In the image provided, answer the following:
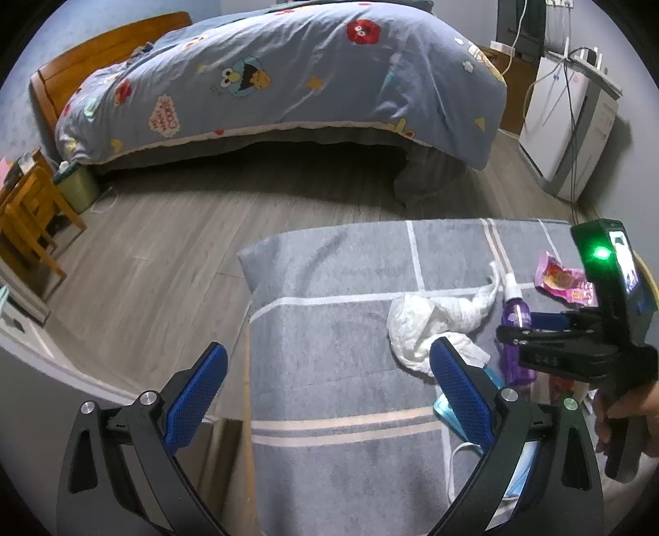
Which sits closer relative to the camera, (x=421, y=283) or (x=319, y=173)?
(x=421, y=283)

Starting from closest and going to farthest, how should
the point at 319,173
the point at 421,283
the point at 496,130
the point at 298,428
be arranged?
1. the point at 298,428
2. the point at 421,283
3. the point at 496,130
4. the point at 319,173

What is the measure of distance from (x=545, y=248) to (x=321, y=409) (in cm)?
37.5

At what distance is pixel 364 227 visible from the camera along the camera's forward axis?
30.3cm

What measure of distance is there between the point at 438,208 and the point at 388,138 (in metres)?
0.240

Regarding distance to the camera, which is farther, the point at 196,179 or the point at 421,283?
the point at 196,179

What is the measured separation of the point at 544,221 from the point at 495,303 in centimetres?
22.5

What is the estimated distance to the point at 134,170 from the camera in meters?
0.943

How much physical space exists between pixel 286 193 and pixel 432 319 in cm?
61.5

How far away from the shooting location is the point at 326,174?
0.757 meters

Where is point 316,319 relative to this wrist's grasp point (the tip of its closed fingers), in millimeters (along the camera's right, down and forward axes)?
(-13, 10, 109)

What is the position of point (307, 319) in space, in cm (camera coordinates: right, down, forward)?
(-2.1, 4.5, 23.9)

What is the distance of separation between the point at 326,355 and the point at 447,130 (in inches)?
21.21

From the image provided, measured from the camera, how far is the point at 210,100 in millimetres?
543

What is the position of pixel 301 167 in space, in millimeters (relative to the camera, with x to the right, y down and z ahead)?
(-94, -347, 786)

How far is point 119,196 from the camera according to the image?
82.5 cm

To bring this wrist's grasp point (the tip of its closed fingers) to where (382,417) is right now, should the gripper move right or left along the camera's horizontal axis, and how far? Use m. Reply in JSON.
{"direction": "right", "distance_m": 0.045}

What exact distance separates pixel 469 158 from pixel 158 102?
3.116 ft

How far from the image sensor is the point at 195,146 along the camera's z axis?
2.317ft

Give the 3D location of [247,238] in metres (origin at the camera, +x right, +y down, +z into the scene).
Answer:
(-0.208, -0.086, 0.616)

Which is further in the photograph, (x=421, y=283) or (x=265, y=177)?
(x=265, y=177)

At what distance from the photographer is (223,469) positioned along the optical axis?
0.311m

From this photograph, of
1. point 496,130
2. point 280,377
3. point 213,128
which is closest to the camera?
point 280,377

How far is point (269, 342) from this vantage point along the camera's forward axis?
0.750 ft

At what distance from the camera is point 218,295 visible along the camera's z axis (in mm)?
523

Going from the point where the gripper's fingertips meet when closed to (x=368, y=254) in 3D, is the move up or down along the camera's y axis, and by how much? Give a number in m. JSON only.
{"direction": "up", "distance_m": 0.055}

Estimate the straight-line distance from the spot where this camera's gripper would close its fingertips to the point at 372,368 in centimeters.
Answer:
10.3
